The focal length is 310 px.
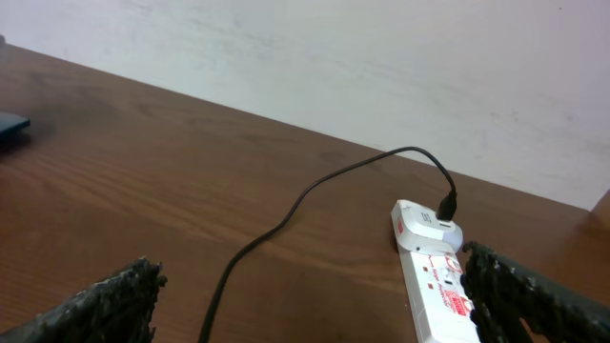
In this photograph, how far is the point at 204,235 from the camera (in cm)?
31.1

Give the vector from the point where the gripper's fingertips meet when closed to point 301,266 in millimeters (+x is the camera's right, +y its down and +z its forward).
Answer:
(0, 61, 211)

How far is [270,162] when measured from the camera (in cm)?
45.4

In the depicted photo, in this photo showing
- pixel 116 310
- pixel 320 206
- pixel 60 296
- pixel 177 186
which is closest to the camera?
pixel 116 310

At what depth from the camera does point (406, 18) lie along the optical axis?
1.659ft

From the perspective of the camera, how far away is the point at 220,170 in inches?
16.14

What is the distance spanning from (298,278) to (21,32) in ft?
2.48

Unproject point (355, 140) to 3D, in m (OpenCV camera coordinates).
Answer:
(0.106, -0.059, 0.619)

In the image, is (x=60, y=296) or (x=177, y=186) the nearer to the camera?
(x=60, y=296)

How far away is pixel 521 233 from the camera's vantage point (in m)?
0.45

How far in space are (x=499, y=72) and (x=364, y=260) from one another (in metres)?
0.42

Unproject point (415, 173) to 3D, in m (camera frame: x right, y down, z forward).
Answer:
(0.194, 0.007, 0.531)

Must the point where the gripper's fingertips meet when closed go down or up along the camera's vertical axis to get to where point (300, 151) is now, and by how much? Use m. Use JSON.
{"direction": "up", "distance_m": 0.064}

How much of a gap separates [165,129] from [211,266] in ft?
0.87

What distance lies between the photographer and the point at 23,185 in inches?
12.24

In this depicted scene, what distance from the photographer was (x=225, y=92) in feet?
2.02

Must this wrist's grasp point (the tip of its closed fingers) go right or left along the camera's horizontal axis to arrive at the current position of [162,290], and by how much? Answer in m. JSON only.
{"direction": "left", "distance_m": 0.114}

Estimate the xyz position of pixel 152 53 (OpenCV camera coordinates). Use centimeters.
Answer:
(-29.3, -22.7, 60.0)

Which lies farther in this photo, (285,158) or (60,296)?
(285,158)

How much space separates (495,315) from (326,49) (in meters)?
0.53

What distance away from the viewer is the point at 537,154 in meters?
0.58

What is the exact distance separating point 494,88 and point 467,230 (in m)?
0.27

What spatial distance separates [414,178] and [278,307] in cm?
34.3

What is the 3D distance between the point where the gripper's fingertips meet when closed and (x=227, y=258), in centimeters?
21.7

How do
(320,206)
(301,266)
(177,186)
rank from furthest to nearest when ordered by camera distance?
1. (320,206)
2. (177,186)
3. (301,266)

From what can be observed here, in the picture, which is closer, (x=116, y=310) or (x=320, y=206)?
(x=116, y=310)

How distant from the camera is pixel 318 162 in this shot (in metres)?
0.49
